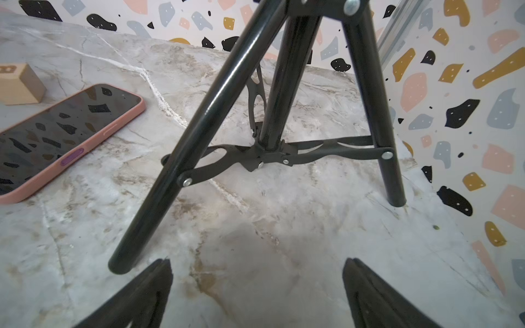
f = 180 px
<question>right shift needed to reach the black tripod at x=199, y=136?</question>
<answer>Nope.</answer>
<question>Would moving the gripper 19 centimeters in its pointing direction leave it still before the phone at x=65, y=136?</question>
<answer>Nope.</answer>
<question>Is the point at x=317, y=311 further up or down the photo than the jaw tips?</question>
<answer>Down.</answer>
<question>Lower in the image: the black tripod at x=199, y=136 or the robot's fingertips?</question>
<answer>The robot's fingertips.</answer>
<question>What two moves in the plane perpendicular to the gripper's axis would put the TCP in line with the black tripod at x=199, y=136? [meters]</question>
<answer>0.036 meters to the left / 0.052 meters up.</answer>
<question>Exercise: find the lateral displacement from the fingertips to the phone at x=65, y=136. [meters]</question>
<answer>0.191 meters to the left.</answer>
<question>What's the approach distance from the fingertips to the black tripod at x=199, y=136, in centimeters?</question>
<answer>4.0 centimeters.</answer>
